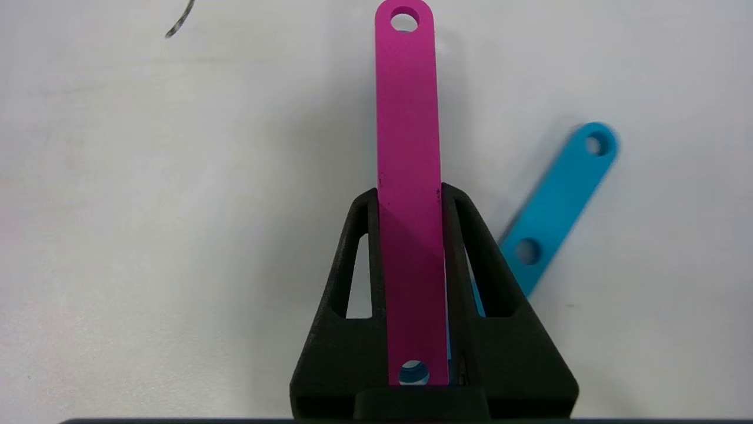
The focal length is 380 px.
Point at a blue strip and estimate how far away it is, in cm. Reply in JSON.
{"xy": [558, 200], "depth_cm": 13.9}
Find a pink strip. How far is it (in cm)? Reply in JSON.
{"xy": [407, 118], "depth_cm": 12.9}
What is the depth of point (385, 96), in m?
0.129
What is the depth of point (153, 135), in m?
0.136
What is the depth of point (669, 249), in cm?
15.0
